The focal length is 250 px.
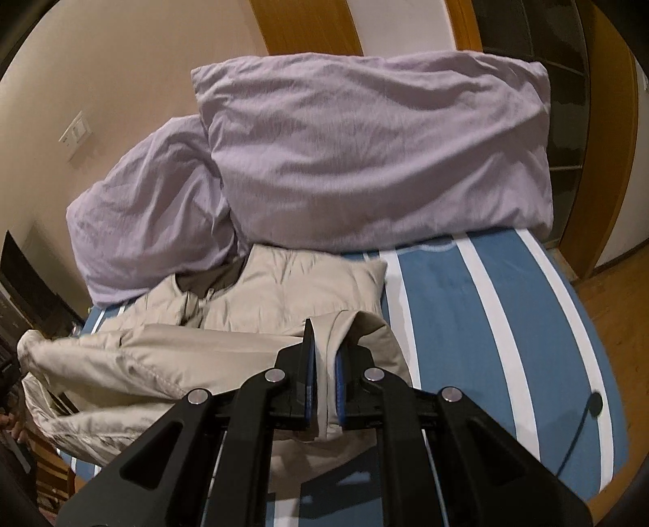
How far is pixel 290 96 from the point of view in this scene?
0.324 meters

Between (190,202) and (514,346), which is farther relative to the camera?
(190,202)

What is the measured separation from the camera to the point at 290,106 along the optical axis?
33.2 cm

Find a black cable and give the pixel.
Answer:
(577,435)

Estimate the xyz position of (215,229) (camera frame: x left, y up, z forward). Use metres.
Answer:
(0.218, 0.067, 0.459)

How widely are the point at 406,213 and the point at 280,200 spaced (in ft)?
0.681

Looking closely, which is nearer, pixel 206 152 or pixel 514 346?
pixel 514 346

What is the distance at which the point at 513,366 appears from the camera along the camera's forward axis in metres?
0.214

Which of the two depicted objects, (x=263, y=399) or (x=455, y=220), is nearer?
(x=263, y=399)

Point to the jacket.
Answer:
[251, 308]

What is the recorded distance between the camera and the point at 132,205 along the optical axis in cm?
41.9

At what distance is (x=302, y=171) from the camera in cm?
36.9

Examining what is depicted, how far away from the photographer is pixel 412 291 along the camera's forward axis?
346 millimetres

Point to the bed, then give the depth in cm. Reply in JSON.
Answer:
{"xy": [506, 324], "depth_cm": 26.0}

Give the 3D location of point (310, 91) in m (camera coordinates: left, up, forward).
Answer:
(0.022, 0.262, 0.314)

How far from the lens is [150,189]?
0.408 m

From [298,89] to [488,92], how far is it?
329mm

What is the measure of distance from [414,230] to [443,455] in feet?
1.239

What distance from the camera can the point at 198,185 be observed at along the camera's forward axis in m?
0.420

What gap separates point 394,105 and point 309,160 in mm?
161
